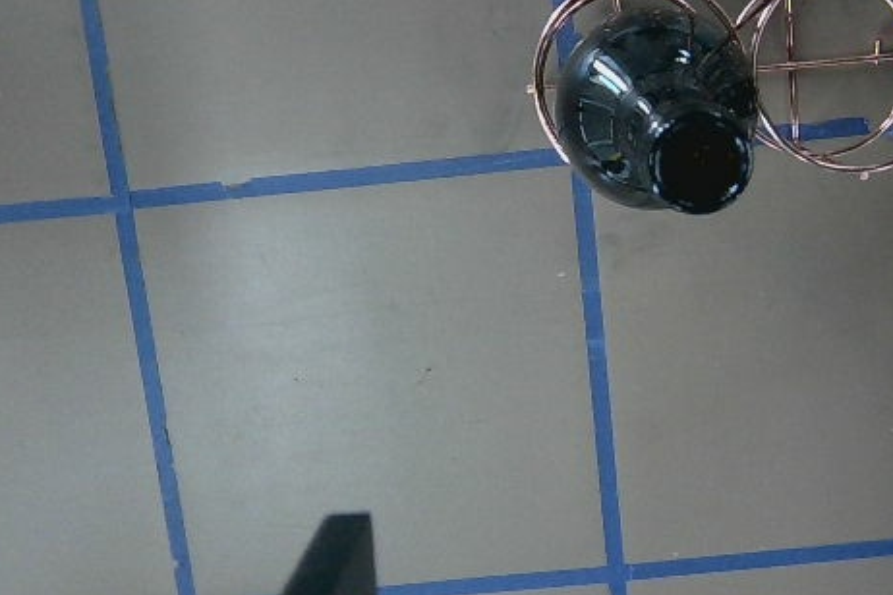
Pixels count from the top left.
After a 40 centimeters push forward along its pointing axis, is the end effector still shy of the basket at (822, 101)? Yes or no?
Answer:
no
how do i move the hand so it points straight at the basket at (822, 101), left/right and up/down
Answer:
right by 11.6 centimeters and up by 7.9 centimeters
